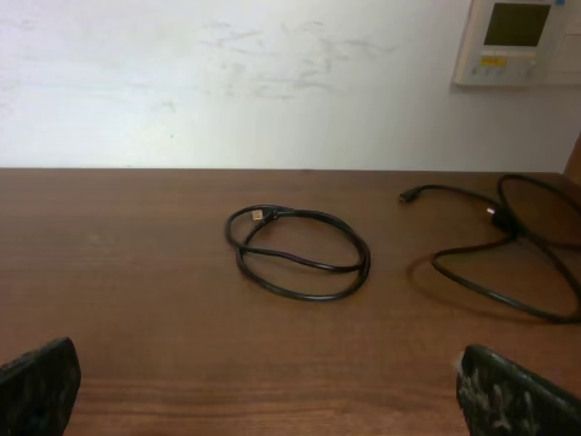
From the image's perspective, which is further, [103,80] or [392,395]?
[103,80]

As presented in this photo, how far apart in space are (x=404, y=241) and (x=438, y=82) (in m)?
0.276

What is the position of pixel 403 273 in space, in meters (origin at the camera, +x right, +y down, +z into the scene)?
(0.118, 0.057, 0.416)

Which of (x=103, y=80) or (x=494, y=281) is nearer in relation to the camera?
(x=494, y=281)

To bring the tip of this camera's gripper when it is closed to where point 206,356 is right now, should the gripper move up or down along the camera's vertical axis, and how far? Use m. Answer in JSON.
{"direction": "down", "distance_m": 0.073}

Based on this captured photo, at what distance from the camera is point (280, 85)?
1.865 ft

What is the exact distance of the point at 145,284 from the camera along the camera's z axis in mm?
371

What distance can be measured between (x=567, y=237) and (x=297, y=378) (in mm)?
409

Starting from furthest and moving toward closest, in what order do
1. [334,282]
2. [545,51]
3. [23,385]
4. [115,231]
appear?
[545,51] → [115,231] → [334,282] → [23,385]

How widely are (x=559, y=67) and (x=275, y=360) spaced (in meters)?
0.606

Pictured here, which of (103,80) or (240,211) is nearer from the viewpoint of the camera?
(240,211)

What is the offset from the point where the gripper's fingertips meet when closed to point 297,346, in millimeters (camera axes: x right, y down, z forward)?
(10, 70, 224)

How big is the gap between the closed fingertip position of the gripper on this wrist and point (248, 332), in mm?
242

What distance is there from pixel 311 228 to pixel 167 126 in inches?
10.80

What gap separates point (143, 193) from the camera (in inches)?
20.92

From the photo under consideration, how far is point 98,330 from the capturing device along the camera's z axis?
317 millimetres

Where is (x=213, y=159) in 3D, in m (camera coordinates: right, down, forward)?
(-0.121, -0.092, 0.613)

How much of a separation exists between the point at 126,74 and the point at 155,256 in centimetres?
28.3

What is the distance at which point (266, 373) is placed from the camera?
11.57 inches

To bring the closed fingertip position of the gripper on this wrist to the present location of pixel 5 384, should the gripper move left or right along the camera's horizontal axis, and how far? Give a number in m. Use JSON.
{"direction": "left", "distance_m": 0.046}

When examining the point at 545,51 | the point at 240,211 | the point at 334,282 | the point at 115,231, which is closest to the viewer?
the point at 334,282

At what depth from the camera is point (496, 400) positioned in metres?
0.081

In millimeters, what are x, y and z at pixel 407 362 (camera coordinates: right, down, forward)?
(91, 114, 313)

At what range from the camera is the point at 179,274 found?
38.8 cm

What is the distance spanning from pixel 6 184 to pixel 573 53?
839 millimetres

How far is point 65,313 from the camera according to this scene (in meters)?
0.331

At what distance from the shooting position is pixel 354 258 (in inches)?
17.01
